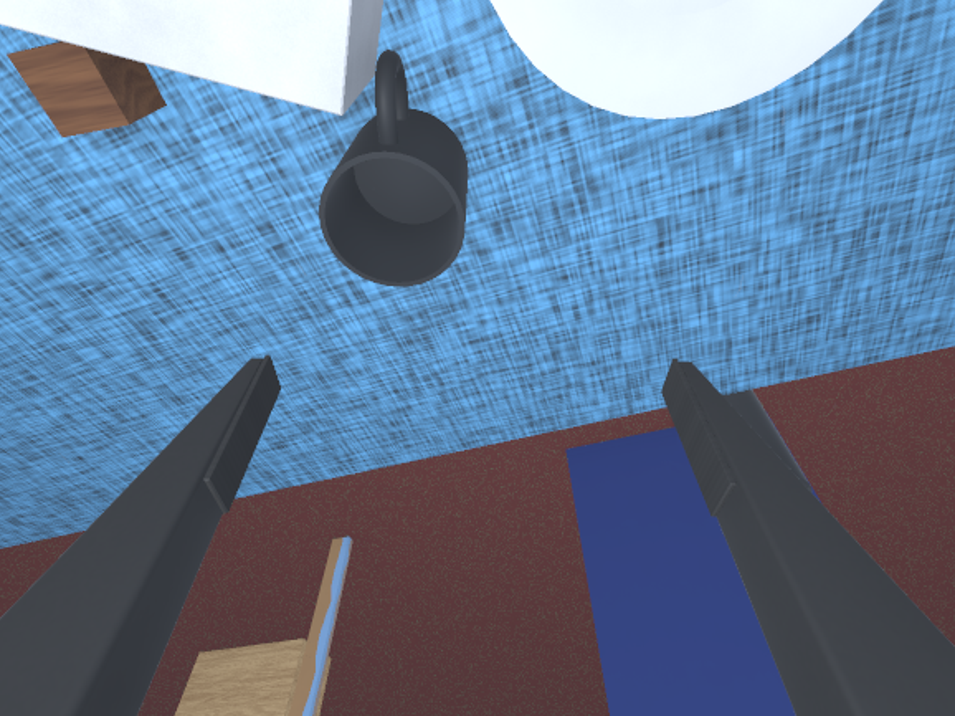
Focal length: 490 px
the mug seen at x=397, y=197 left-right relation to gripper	left
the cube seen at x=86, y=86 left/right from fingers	8 inches left
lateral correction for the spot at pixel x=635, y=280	right
